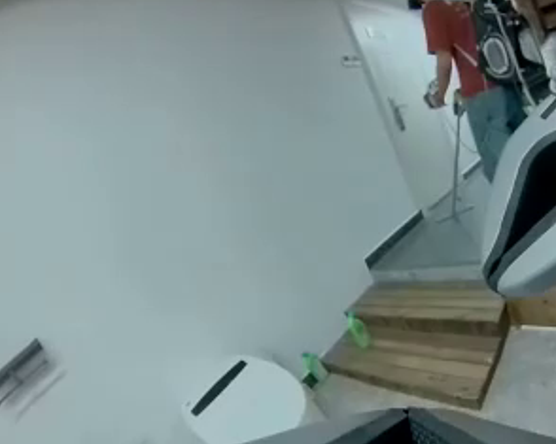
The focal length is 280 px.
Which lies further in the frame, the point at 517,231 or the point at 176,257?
the point at 176,257

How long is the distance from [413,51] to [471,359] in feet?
10.740

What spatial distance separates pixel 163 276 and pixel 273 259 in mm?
581

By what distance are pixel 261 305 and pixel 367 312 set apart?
66.1 cm

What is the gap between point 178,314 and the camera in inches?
54.64

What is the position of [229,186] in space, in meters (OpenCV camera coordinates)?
(-0.257, -0.190, 1.636)

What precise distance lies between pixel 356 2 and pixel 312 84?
1.242 metres

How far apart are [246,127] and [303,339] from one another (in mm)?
1283

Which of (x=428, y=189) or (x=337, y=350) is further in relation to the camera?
(x=428, y=189)

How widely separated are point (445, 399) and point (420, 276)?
34.79 inches

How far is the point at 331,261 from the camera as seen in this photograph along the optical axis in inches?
73.81

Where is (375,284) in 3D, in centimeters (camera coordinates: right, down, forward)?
(68.3, 45.3, 196.9)

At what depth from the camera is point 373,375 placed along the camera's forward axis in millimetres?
1283

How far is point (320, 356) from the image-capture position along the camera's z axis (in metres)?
1.691

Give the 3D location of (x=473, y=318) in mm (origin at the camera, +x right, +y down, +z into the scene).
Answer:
(880, 450, 1058)

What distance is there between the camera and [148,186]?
1442 mm

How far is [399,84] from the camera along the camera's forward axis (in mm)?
2591

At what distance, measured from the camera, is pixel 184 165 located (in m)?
1.541

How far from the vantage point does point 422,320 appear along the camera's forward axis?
4.305 ft

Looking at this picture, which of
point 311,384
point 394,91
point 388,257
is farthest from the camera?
point 394,91

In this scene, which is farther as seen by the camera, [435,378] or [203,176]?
[203,176]

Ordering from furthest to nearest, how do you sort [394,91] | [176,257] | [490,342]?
[394,91], [176,257], [490,342]

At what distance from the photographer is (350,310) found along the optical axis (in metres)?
1.832
